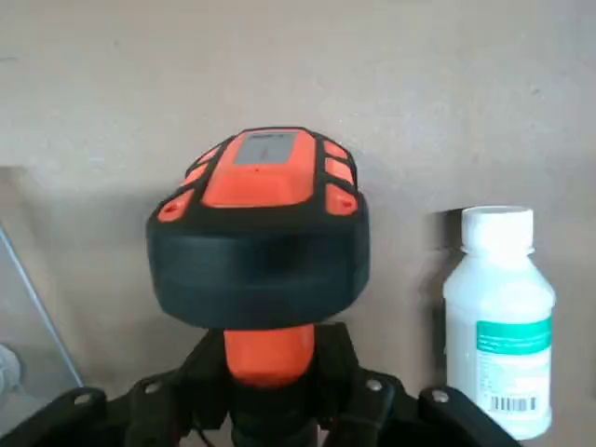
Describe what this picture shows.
A black gripper is holding a black and orange device above a plain light brown surface, with a capped, labelled container to the right.
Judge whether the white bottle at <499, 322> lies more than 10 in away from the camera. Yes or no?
no
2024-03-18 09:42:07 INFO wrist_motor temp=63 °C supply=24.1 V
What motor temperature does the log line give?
63 °C
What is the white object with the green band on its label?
It is a plastic bottle with a white cap.
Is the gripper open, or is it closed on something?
Closed on an object
